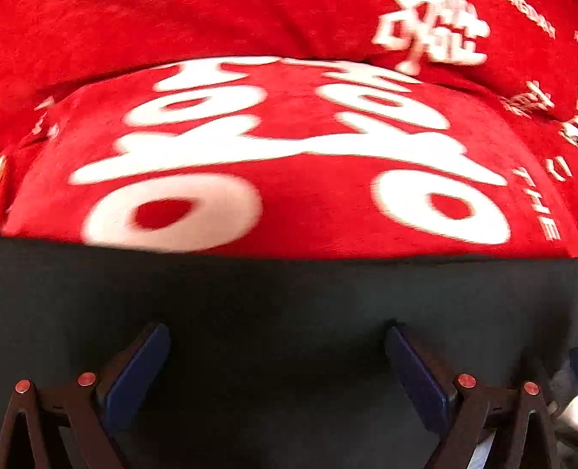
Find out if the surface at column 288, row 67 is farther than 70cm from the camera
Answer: no
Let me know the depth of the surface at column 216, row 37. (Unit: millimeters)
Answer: 232mm
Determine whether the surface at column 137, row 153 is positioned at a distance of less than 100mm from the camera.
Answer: no
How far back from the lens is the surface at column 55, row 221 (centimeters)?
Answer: 14.3cm
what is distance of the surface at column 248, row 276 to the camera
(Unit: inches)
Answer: 4.5in
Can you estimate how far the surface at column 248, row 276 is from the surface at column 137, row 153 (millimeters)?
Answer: 148mm
